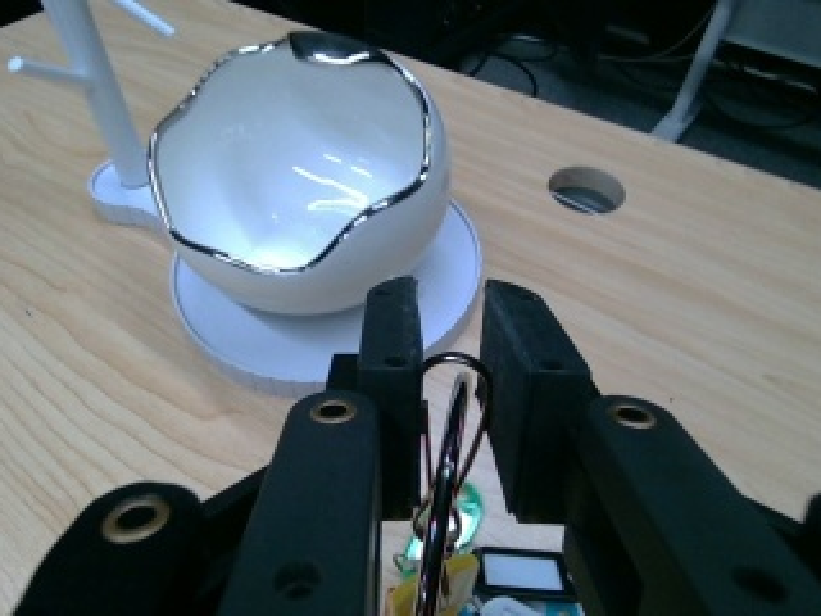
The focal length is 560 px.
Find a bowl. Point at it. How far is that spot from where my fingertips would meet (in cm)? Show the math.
Where the fingertips would meet: at (448, 340), depth ≈ 11.2 cm
Bowl: at (301, 165), depth ≈ 29.7 cm
Forward = object depth - fingertip depth = 29.7 - 11.2 = 18.5 cm
Right of the fingertips ≈ -6.4 cm
Down from the fingertips ≈ -8.2 cm
Straight-line distance = √(forward² + right² + down²) = √(18.5² + (-6.4)² + (-8.2)²) = 21.2 cm
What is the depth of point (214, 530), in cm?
6.4
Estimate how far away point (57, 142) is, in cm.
40.2
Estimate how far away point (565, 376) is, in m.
0.075
